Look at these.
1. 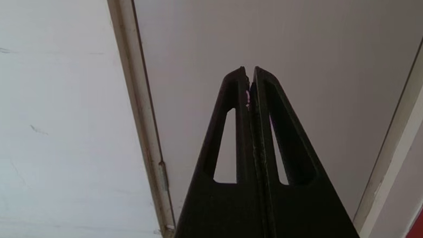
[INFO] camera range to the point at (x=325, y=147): 80.4 cm
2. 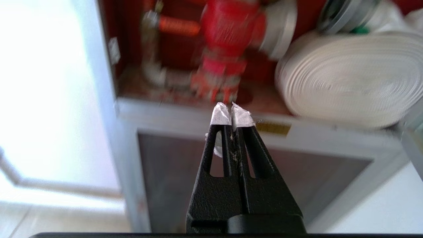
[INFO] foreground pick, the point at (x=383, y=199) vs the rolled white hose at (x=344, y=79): the rolled white hose at (x=344, y=79)
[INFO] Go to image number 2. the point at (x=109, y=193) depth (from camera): 109.4 cm
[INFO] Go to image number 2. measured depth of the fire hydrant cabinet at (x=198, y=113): 44.0 cm
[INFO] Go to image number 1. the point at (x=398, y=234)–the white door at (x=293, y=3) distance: 72.2 cm
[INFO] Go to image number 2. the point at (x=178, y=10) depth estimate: 43.9 cm
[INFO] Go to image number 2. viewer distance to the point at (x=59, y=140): 84.4 cm
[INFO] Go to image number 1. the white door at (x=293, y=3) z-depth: 57.9 cm
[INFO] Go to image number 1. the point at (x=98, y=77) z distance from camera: 68.8 cm
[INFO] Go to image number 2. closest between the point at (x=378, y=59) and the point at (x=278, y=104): the point at (x=378, y=59)
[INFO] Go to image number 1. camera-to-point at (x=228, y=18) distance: 61.0 cm
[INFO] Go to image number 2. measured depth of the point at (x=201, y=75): 46.3 cm
